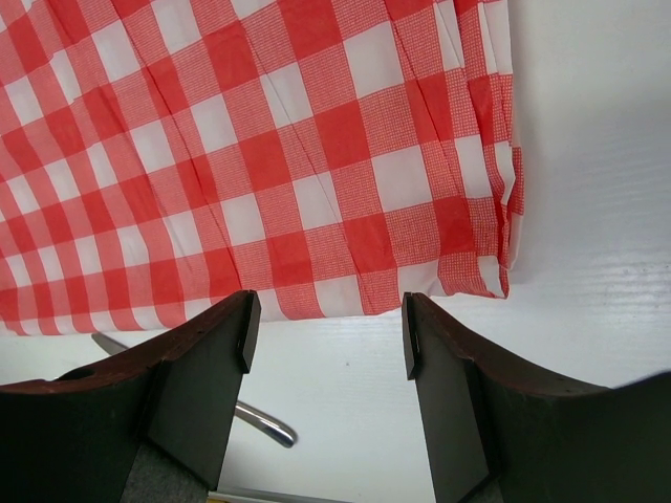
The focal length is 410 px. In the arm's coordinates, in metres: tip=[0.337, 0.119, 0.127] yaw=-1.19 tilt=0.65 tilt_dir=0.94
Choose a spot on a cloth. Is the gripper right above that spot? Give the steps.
Cloth: at (312, 154)
Spot straight below the gripper: (400, 231)
Error right in the image ≈ -0.058 m
Error up in the image ≈ 0.040 m
Image right, in the arm's axes = (cos(yaw), sin(yaw)) = (cos(-1.19), sin(-1.19)) = (0.372, -0.928)
Image up, in the arm's axes = (-sin(yaw), cos(yaw)) = (0.928, 0.372)
Move = error right × image right + error up × image up = -0.058 × (0.372, -0.928) + 0.040 × (0.928, 0.372) = (0.016, 0.069) m
Goal = tip + move = (0.337, 0.119) + (0.016, 0.069) = (0.353, 0.188) m
Length of the move = √(0.016² + 0.069²) = 0.071 m
Lined up (within 0.02 m)? 0.071 ≥ 0.02, so no
